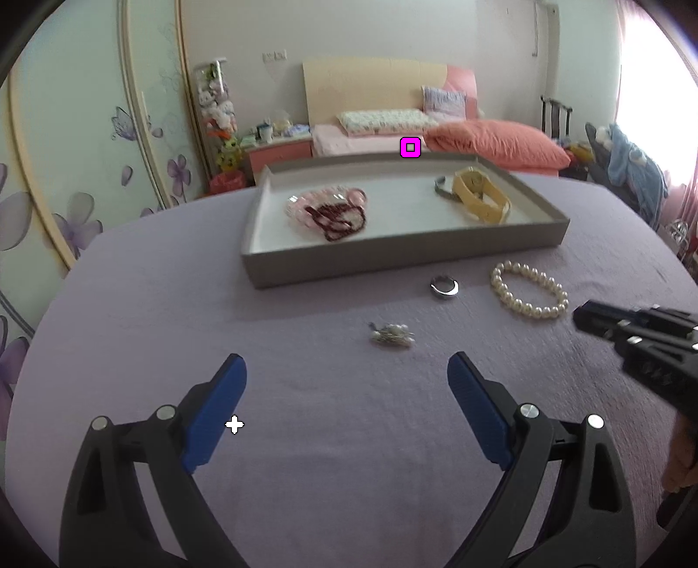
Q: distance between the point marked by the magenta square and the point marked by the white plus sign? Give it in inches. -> 61.5 inches
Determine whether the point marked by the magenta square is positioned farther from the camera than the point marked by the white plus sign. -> yes
